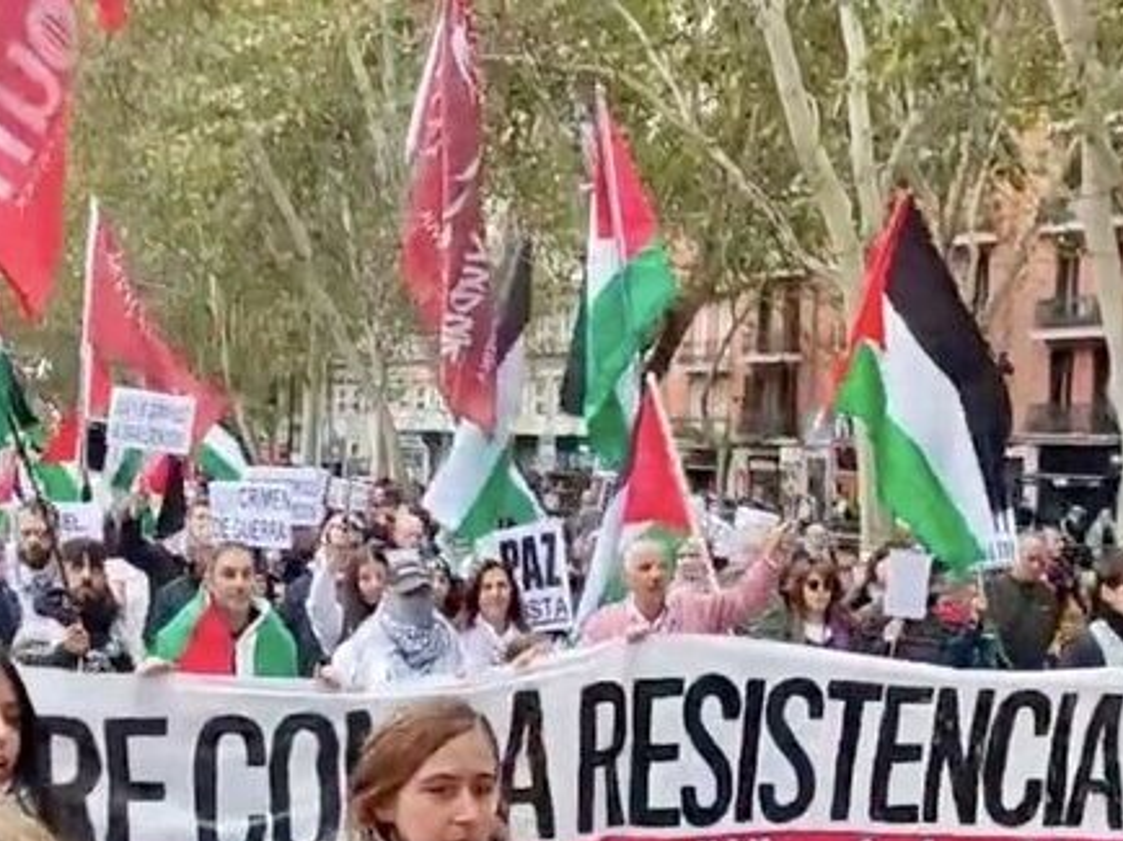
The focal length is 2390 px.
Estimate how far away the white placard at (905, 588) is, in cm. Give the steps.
Edges: (905, 548), (905, 620)
Actual span ≈ 30.2 cm
Apparent span = 620 − 548 = 72 px
Distance = focal length × actual span ÷ apparent span = 2390 × 30.2 ÷ 72 = 1002.5 cm
